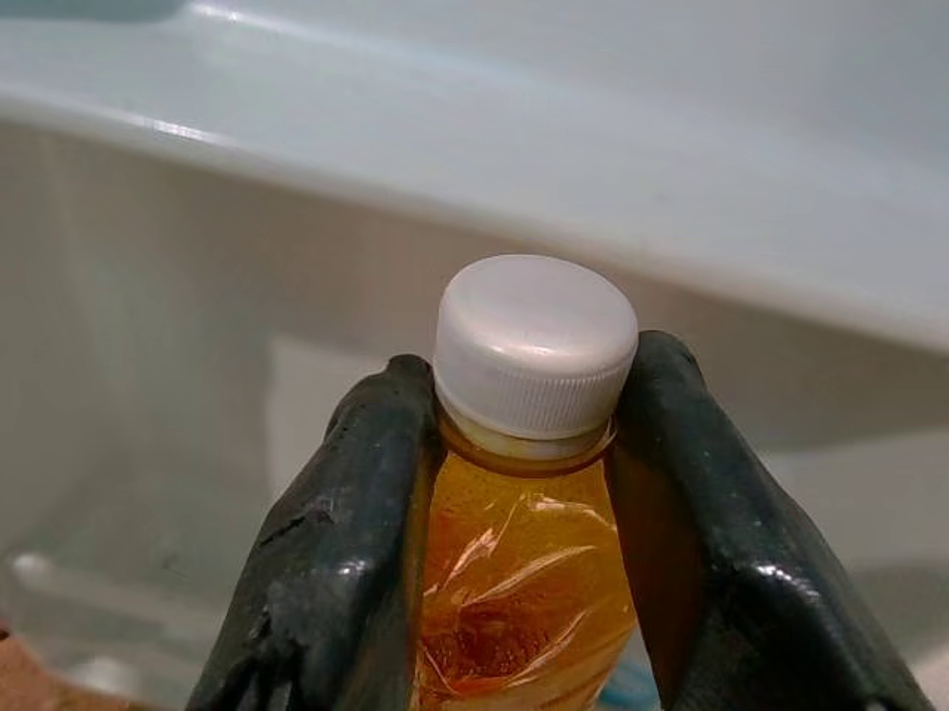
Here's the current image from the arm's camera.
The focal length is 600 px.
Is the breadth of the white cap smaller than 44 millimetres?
Yes.
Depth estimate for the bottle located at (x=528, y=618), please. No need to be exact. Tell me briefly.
Estimated at 99 millimetres.
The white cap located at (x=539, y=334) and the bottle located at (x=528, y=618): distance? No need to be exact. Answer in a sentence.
I get 53 millimetres.
